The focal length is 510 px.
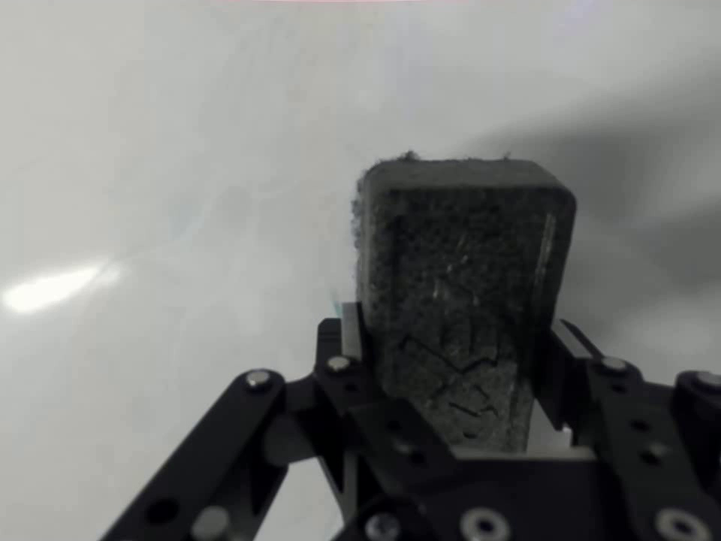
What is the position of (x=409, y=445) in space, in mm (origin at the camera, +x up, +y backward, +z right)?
(-31, -91, 9)

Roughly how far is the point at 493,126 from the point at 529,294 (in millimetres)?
85

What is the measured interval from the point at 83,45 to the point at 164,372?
0.390 ft

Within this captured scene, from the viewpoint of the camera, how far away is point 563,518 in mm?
83

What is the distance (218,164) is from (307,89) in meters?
0.042

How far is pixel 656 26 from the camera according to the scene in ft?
0.650

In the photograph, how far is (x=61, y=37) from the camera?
0.173 meters

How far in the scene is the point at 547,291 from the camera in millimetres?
135

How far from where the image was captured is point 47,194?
178 millimetres

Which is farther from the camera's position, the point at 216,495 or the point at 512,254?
the point at 512,254

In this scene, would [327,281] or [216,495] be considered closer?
[216,495]

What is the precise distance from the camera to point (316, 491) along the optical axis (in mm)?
206

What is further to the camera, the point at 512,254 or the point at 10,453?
the point at 10,453

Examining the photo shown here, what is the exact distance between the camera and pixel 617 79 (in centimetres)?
19.9

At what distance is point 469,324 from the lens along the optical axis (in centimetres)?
13.7

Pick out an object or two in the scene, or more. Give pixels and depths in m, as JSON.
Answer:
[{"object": "dark grey block-shaped eraser", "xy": [461, 264], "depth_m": 0.131}]

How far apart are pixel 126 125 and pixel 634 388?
0.572 feet

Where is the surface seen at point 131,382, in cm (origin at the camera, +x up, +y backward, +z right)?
(-4.2, -18.8, -8.5)
